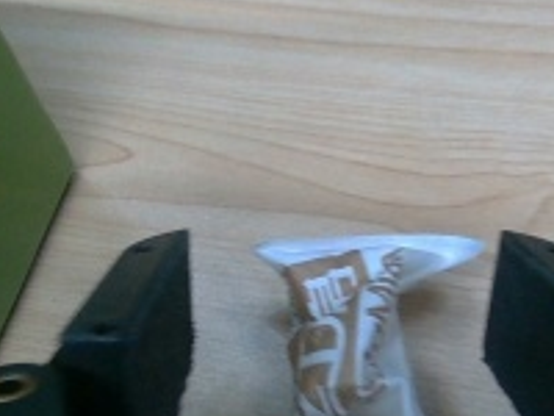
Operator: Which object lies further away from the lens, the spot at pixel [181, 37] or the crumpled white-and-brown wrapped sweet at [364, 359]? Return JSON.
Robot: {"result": "spot at pixel [181, 37]"}
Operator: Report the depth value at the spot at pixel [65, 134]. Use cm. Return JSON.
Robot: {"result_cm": 16.5}
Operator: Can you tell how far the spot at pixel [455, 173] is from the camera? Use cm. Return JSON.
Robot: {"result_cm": 14.9}
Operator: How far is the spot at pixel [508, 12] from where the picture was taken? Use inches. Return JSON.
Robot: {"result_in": 7.1}
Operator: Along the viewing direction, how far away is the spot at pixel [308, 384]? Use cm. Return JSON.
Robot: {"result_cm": 9.6}
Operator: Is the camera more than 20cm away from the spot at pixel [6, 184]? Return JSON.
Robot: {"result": false}
